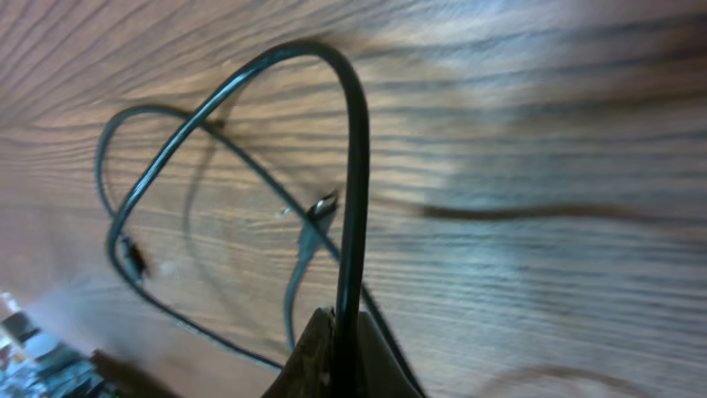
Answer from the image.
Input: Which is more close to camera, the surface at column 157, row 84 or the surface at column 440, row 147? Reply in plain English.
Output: The surface at column 440, row 147 is nearer the lens.
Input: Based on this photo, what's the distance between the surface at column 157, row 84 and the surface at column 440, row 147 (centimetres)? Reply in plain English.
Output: approx 13.4 cm
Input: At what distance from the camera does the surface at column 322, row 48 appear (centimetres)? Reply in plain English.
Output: I'd say 11.3 cm.
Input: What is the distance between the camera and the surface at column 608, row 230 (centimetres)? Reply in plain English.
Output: Depth: 10.0 cm.
